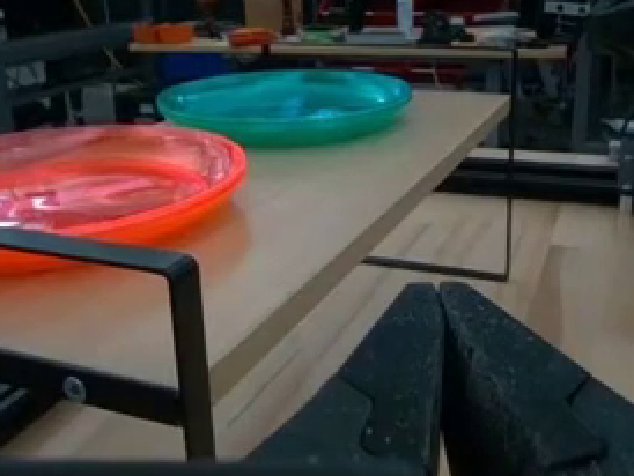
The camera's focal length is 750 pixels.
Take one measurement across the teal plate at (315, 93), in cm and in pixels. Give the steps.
Real size: about 14.8 cm
Opposite edges: (158, 107), (403, 107)
Apparent size = 403 - 158 = 245 px
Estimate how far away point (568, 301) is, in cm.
55.5
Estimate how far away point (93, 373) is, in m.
0.190
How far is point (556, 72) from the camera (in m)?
3.050
